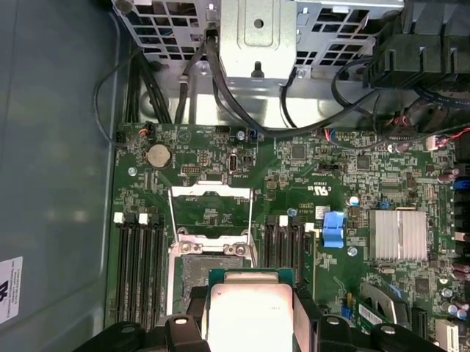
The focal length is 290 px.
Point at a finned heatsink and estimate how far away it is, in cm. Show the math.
Pixel: (397, 235)
Opposite edges: (369, 235), (426, 235)
Size in the image = 426 - 369 = 57 px
Actual size ≈ 4.6 cm
Distance from the camera = focal length * actual size / size in the image = 290 * 4.6 / 57 = 23.4 cm
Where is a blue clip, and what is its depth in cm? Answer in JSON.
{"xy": [333, 227], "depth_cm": 25.0}
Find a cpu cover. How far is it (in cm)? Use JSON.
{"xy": [228, 191], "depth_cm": 25.6}
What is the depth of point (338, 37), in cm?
22.5
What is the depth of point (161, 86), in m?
0.282
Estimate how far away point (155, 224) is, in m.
0.249
